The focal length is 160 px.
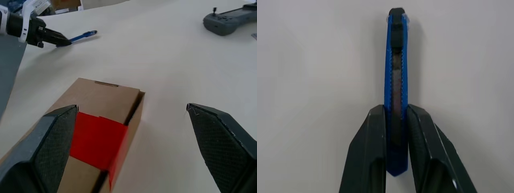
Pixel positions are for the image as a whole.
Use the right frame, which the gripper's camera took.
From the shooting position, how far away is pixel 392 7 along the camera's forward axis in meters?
0.13

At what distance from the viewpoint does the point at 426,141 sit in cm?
6.3

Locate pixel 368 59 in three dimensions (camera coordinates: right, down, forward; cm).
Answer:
(-1.2, -2.7, 11.3)

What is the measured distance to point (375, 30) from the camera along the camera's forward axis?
0.12 metres

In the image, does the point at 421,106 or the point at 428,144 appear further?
the point at 421,106

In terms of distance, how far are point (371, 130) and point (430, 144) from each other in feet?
0.08

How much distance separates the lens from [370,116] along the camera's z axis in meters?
0.08

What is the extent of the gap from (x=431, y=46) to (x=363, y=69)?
0.05m

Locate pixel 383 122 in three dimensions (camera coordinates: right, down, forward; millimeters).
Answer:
(-1, 11, 72)

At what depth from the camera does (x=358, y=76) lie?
110mm

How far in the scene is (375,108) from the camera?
85 mm

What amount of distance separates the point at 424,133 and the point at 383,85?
0.05 metres

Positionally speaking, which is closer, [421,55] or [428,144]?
[428,144]

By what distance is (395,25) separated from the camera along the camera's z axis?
4.02 inches

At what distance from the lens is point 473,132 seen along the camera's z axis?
93mm
